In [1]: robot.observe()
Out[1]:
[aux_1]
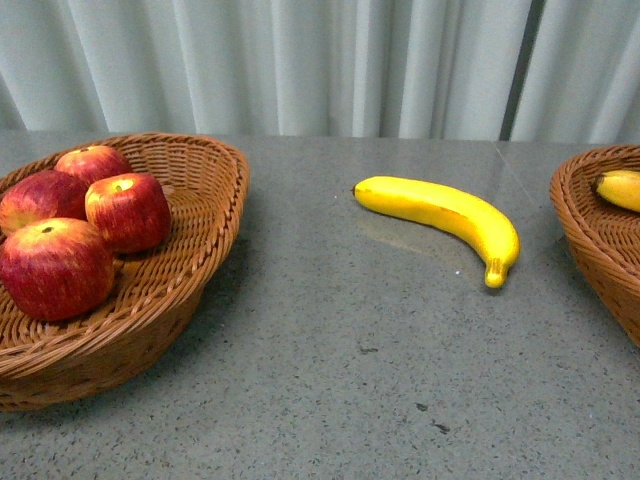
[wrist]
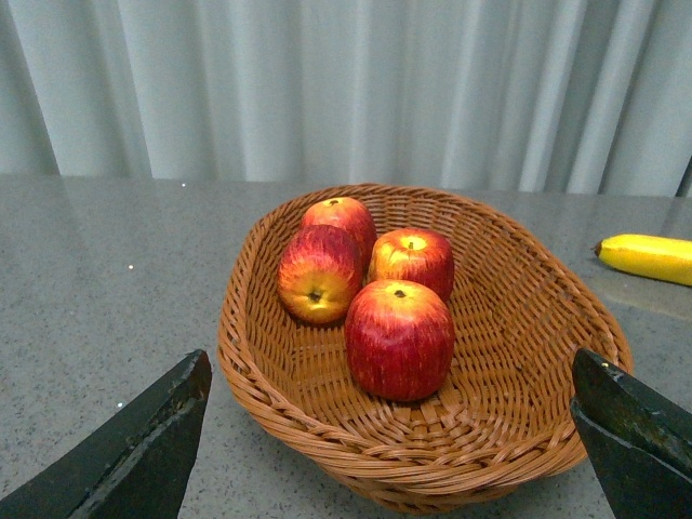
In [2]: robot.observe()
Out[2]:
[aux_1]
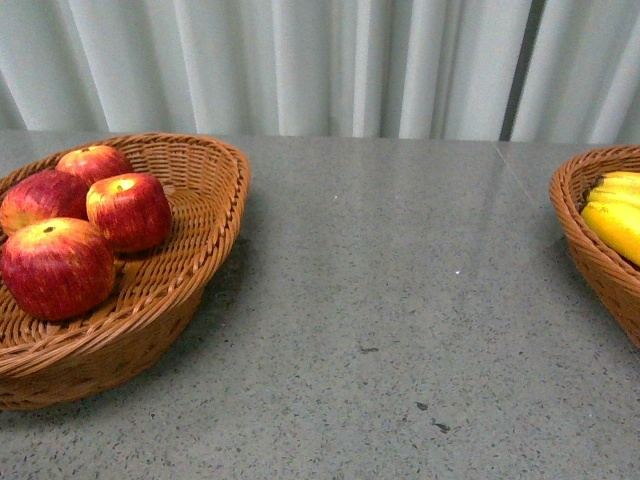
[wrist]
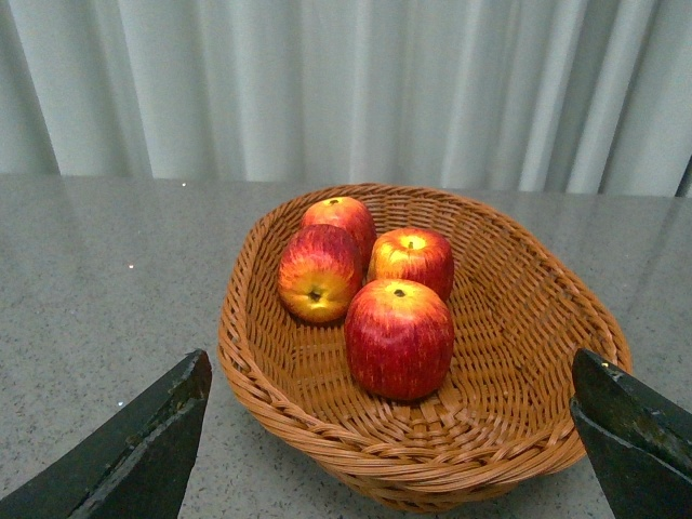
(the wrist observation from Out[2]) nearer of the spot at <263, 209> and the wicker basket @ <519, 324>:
The wicker basket @ <519, 324>.
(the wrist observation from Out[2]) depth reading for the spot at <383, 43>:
0.572 meters.
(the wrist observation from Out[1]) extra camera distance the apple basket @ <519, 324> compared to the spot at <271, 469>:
0.084 meters.
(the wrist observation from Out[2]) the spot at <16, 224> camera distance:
0.517 meters.
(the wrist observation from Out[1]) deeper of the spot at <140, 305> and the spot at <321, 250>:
The spot at <140, 305>.
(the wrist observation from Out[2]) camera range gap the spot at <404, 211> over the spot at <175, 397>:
0.370 meters.
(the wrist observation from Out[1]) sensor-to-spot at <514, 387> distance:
0.277 meters.
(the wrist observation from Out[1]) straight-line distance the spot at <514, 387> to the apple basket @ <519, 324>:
0.058 meters.
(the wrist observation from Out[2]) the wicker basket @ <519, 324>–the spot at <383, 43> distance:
0.431 meters.
